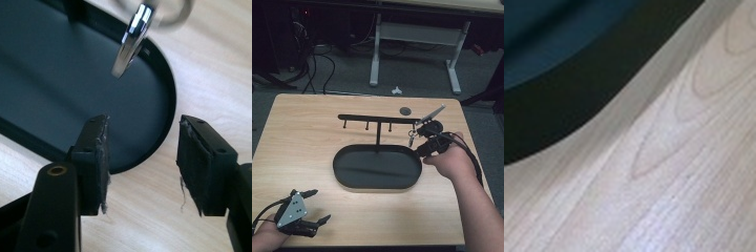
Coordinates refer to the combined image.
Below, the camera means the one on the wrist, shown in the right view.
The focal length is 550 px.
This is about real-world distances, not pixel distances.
1. The spot at (515, 126) and the spot at (731, 182): distance? A rough figure will do.
Around 7 centimetres
2. For the spot at (741, 110) and the spot at (612, 220), which is farther from the camera?
The spot at (741, 110)
3. Depth ordering question: the spot at (528, 232) in front of the spot at (578, 9) relative to the camera?
Yes
4. Please tell me the depth of the spot at (533, 245) as seen from the camera. A rough figure will do.
Around 17 centimetres
